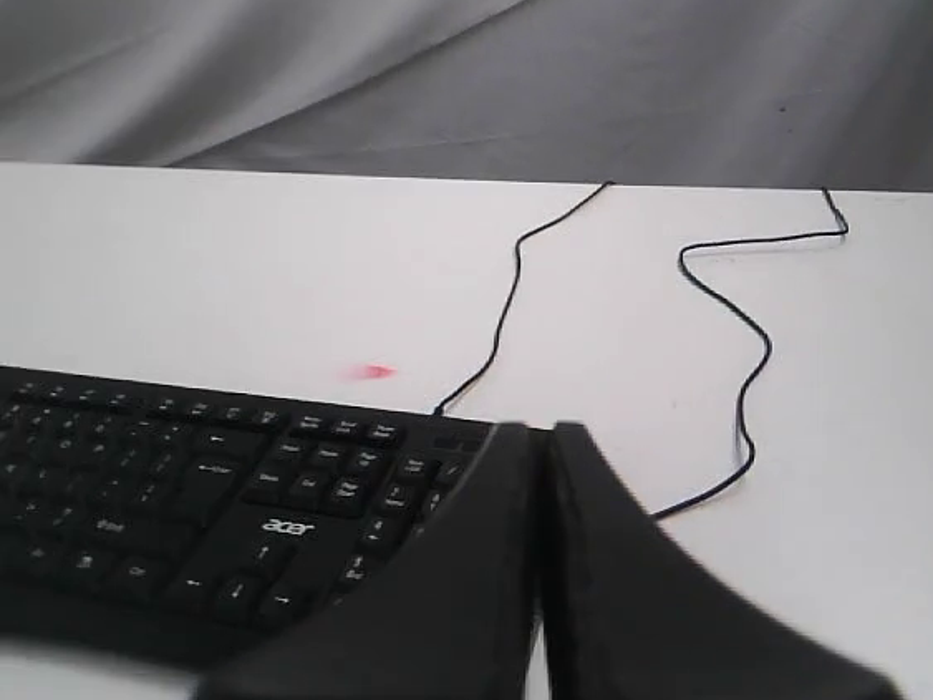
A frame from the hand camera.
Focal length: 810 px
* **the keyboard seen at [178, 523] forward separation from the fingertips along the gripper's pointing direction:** 18.7 cm
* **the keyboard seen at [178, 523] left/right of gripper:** Left
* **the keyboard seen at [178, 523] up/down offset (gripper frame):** Down 13.4 cm
